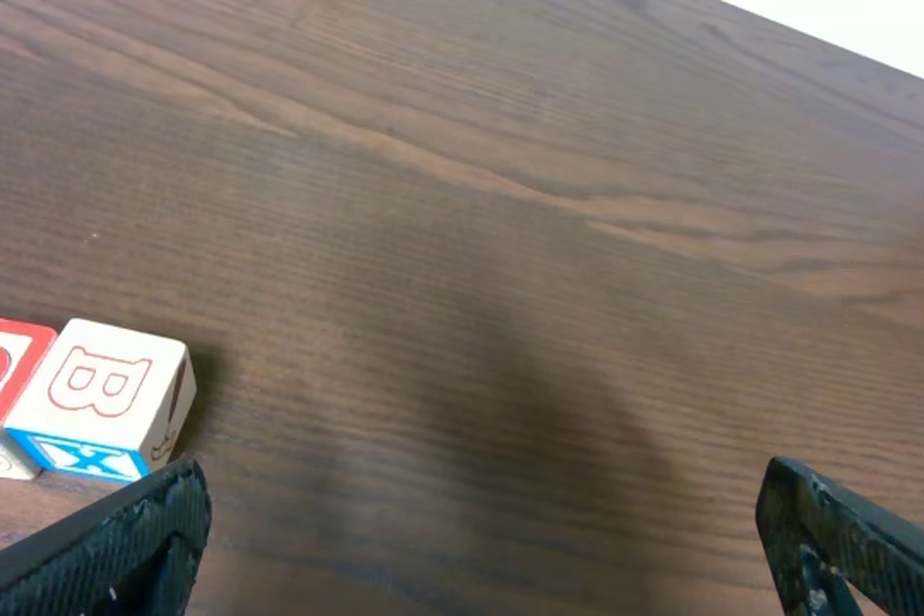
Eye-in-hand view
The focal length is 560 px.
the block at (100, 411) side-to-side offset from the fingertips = left by 9.0 centimetres
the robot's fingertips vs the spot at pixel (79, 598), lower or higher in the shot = higher
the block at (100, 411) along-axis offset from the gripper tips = 3.7 centimetres
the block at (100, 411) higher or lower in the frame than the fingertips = higher
